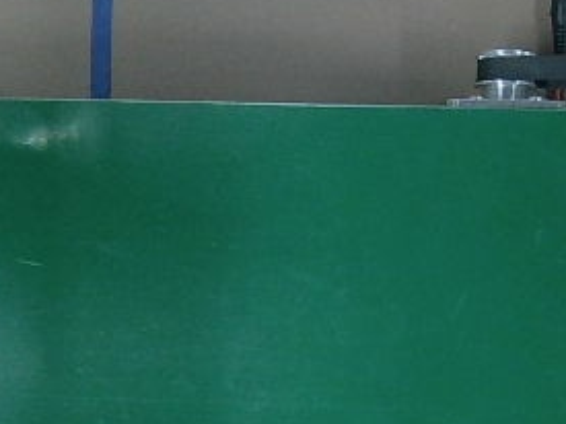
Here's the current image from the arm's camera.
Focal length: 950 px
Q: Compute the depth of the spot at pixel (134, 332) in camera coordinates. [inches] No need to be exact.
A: It's roughly 16 inches from the lens.
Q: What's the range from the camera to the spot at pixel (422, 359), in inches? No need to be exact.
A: I'd estimate 15 inches.
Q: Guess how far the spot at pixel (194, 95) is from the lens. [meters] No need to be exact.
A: About 0.48 meters from the camera.
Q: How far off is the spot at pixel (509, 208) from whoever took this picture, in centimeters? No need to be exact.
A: 39 centimeters.
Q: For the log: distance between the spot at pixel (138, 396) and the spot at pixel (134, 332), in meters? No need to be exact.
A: It's about 0.03 meters.
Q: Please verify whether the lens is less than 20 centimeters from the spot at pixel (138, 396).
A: No
